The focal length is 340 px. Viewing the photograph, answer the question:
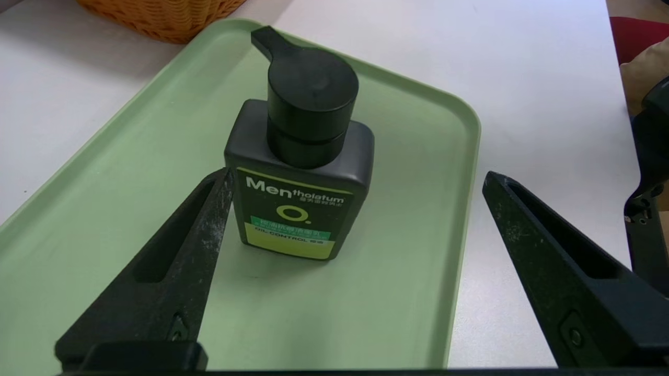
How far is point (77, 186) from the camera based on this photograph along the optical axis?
0.731 feet

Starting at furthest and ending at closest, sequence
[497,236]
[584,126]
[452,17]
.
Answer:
1. [452,17]
2. [584,126]
3. [497,236]

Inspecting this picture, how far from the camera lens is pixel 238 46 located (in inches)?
12.53

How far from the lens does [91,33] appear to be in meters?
0.302

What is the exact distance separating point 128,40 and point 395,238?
29.5cm

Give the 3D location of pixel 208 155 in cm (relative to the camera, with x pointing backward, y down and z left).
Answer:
(-25.1, -2.6, 9.4)

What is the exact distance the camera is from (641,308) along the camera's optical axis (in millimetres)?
68

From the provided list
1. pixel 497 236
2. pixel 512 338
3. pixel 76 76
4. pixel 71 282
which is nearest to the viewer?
pixel 71 282

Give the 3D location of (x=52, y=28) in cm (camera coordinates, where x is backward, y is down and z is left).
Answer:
(-29.8, -14.4, 25.2)

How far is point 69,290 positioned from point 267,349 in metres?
0.118

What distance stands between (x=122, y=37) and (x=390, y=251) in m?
0.306

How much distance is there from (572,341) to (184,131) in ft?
0.862

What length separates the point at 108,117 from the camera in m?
0.258

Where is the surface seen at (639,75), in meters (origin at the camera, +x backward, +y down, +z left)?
(-0.384, -0.133, -0.352)

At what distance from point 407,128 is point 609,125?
224mm

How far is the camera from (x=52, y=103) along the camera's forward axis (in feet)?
0.845

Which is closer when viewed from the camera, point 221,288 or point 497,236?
point 221,288

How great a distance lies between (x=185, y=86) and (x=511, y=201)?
0.270 m

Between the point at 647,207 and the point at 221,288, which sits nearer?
the point at 221,288

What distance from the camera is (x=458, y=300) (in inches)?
8.83

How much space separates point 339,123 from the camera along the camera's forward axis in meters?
0.120

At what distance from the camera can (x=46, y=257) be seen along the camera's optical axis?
198mm

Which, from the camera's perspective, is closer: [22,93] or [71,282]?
[71,282]
